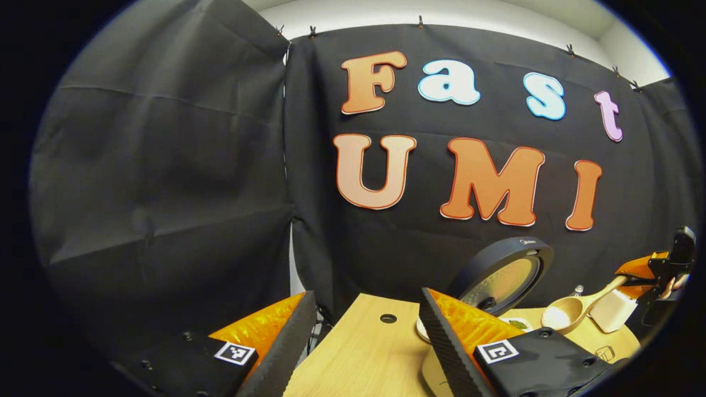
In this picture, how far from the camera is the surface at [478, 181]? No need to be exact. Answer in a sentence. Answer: The surface at [478, 181] appears at a camera distance of 693 mm.
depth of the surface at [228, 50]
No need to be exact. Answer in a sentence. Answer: From the lens, the surface at [228, 50] is about 566 mm away.
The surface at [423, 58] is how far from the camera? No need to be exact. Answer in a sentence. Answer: The z-distance from the camera to the surface at [423, 58] is 726 mm.
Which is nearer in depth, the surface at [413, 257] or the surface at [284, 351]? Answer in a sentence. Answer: From the camera's viewpoint, the closer of the surface at [413, 257] and the surface at [284, 351] is the surface at [284, 351].
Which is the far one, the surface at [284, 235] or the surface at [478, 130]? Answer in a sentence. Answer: Of the surface at [284, 235] and the surface at [478, 130], the one with the larger depth is the surface at [284, 235].
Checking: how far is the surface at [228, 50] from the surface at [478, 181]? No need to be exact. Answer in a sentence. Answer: The segment joining the surface at [228, 50] and the surface at [478, 181] has a length of 1062 mm.
